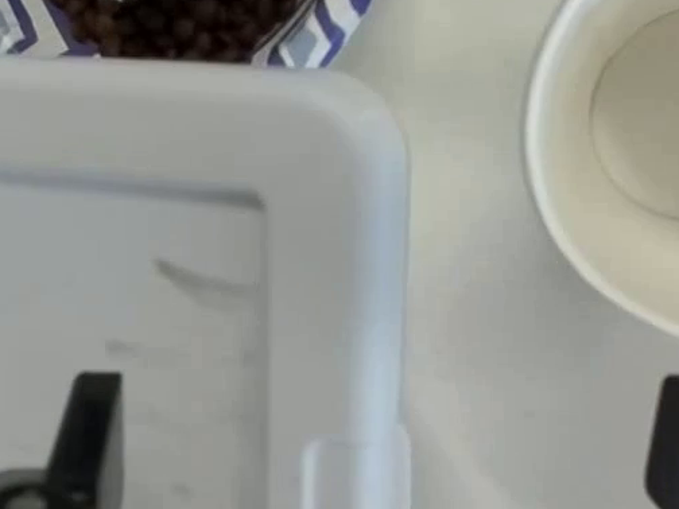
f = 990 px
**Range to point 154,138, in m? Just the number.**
0.199

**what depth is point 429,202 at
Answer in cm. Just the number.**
32.1

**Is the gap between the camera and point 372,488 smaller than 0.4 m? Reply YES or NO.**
YES

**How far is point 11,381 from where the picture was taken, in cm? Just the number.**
23.0

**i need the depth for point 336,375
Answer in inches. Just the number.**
7.7

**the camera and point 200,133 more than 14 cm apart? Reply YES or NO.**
YES

